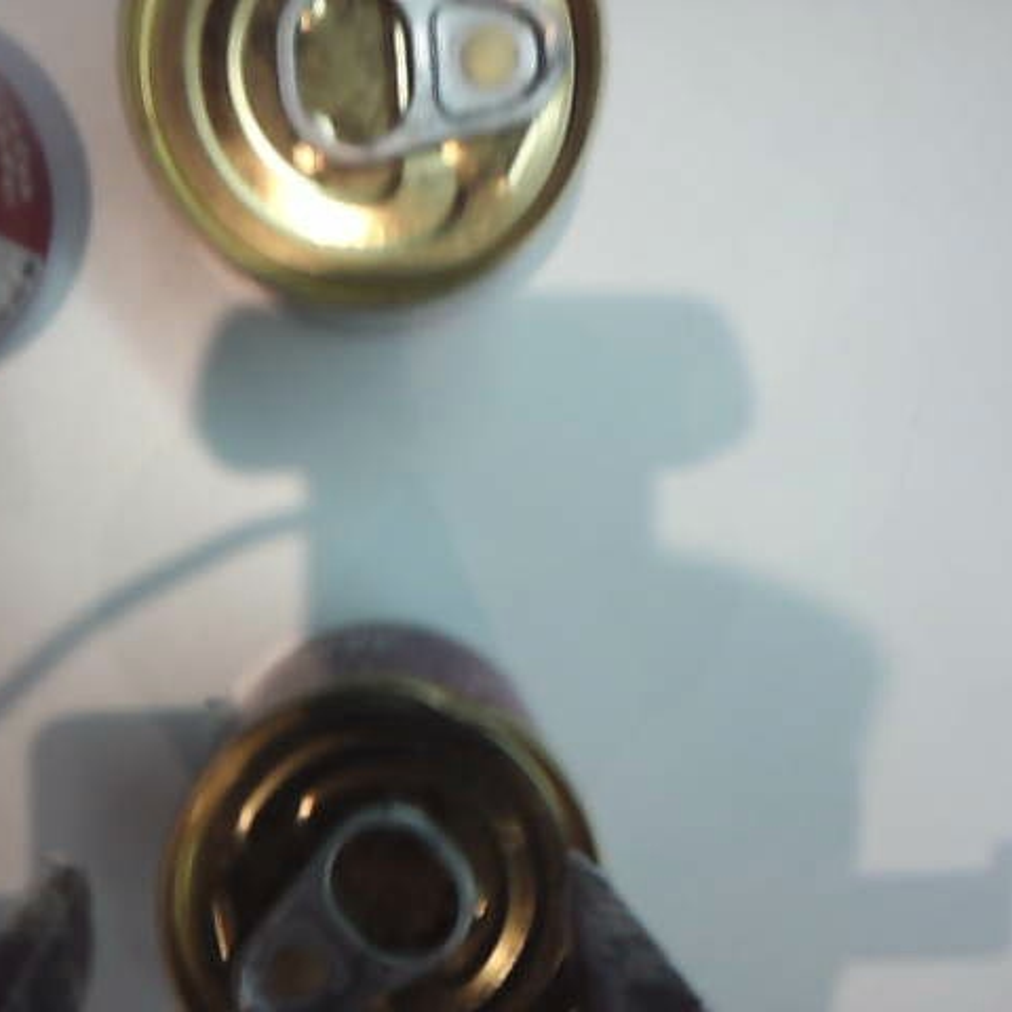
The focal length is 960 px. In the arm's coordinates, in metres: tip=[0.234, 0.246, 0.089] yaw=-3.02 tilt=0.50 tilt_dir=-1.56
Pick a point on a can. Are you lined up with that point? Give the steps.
Can: at (365, 152)
Spot straight below the gripper: (341, 797)
Error right in the picture ≈ 0.002 m
Error up in the picture ≈ 0.075 m
Picture right, in the arm's axes = (cos(yaw), sin(yaw)) = (cos(-3.02), sin(-3.02)) = (-0.993, -0.121)
Picture up, in the arm's axes = (-sin(yaw), cos(yaw)) = (0.121, -0.993)
Move = error right × picture right + error up × picture up = 0.002 × (-0.993, -0.121) + 0.075 × (0.121, -0.993) = (0.007, -0.075) m
Target = tip + move = (0.234, 0.246) + (0.007, -0.075) = (0.241, 0.171) m
Length of the move = √(0.007² + (-0.075)²) = 0.075 m
Lined up (within 0.02 m)? 0.075 ≥ 0.02, so no
